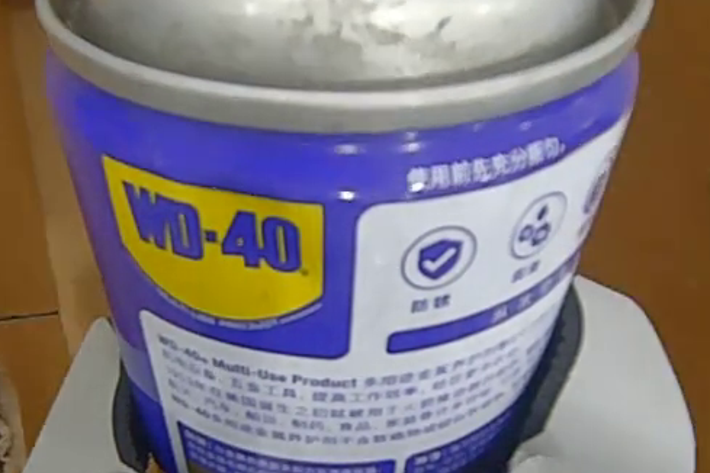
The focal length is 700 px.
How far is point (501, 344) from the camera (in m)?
0.081
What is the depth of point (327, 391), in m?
0.079
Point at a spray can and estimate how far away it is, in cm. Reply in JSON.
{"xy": [341, 112], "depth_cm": 6.2}
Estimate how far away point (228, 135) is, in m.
0.065
